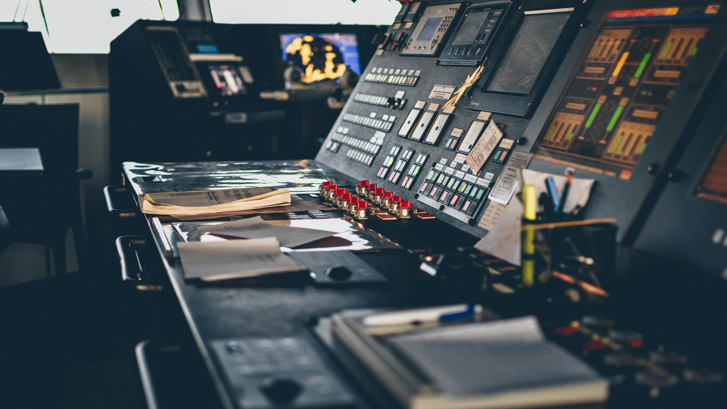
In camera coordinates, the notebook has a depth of 90 cm.
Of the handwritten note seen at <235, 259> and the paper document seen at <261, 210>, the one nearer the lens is the handwritten note.
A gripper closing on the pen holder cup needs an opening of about 12 cm.
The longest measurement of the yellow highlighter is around 13 cm.
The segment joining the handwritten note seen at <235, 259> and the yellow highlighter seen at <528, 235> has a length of 41 cm.
